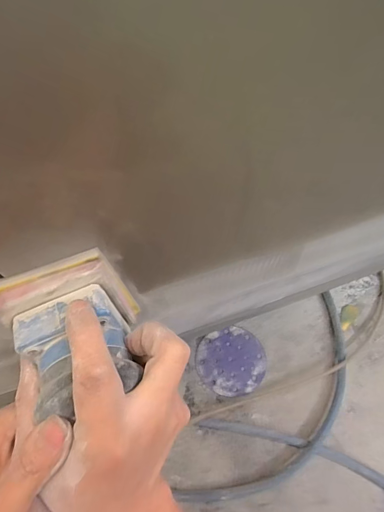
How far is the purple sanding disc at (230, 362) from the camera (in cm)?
72.6
